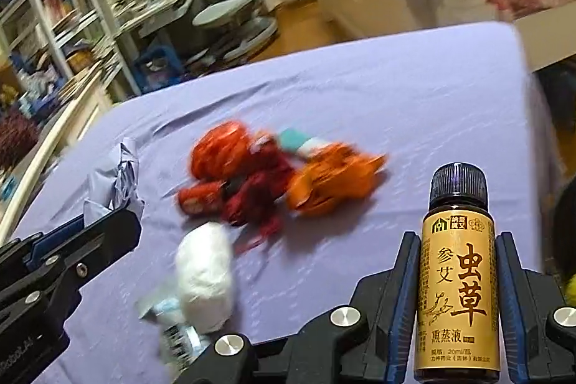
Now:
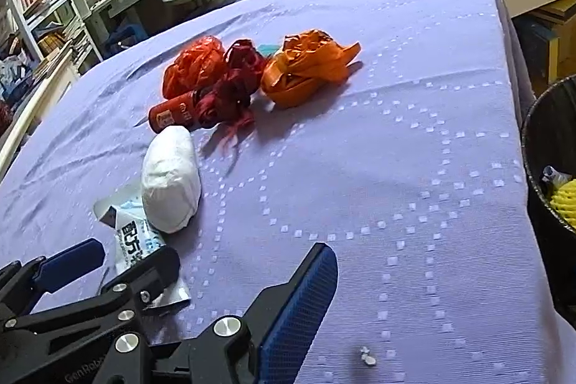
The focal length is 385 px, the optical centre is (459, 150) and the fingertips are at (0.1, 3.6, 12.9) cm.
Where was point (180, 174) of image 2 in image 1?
[223, 288]
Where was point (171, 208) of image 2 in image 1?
[209, 314]
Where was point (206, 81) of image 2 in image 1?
[232, 173]
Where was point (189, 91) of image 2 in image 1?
[216, 181]
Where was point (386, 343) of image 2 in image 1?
out of view
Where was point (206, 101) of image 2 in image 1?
[234, 204]
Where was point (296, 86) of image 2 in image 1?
[322, 203]
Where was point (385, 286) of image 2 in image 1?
out of view
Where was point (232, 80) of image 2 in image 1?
[258, 184]
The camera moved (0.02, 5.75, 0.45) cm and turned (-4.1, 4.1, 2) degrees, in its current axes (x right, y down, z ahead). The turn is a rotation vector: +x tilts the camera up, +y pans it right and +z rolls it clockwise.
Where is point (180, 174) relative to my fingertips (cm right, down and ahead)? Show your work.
Match in image 1: (223, 288)
Lens distortion: too large to triangulate
Depth ≈ 15.7 cm
Right of the camera ≈ -14.1 cm
Down from the camera ≈ 1.2 cm
From the fingertips = (right, down, depth) − fingertips = (-14.1, 1.2, 15.7) − (0.1, 3.6, 12.9) = (-14.2, -2.4, 2.8) cm
Between the fingers? no
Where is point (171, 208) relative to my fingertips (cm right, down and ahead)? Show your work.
Match in image 1: (209, 314)
Lens distortion: too large to triangulate
Depth ≈ 15.5 cm
Right of the camera ≈ -14.8 cm
Down from the camera ≈ 2.9 cm
From the fingertips = (right, down, depth) − fingertips = (-14.8, 2.9, 15.5) − (0.1, 3.6, 12.9) = (-14.9, -0.7, 2.6) cm
Between the fingers? no
